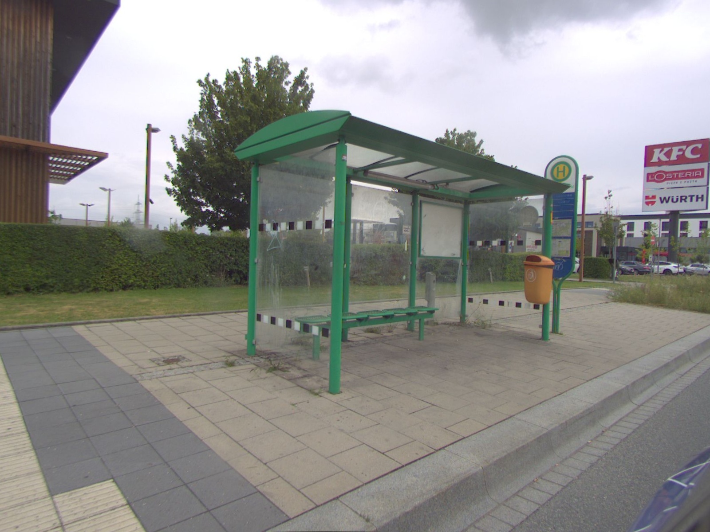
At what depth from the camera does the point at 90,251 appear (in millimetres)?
9389

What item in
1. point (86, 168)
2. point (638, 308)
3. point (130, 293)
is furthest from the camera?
point (86, 168)

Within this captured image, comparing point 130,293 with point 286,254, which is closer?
point 130,293

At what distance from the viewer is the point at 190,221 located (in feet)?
43.0

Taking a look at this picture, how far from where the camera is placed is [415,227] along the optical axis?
719 cm

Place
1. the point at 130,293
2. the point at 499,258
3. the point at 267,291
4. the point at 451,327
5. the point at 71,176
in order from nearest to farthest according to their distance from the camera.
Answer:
the point at 451,327 < the point at 130,293 < the point at 267,291 < the point at 71,176 < the point at 499,258

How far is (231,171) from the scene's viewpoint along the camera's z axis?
1100 centimetres

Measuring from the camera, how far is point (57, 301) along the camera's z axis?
7.81 meters

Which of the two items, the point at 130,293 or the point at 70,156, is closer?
the point at 130,293

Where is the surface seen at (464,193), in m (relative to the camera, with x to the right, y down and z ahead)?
(1.92, -1.23, 7.89)

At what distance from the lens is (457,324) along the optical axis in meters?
7.85

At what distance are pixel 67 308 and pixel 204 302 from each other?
2.29 metres

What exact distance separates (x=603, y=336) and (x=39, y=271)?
10.8m

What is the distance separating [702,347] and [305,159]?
717cm

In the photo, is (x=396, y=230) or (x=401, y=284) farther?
(x=401, y=284)

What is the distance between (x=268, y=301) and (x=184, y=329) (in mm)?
3069

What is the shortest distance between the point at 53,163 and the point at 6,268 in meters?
9.08

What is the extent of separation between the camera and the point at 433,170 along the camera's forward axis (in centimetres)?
722

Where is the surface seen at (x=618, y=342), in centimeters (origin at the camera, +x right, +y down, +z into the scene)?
(409, 114, 714)

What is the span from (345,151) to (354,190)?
7.14ft

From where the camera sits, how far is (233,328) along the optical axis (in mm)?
6469

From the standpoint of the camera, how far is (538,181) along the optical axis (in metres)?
6.54

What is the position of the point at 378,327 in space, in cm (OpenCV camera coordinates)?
(35, 92, 686)
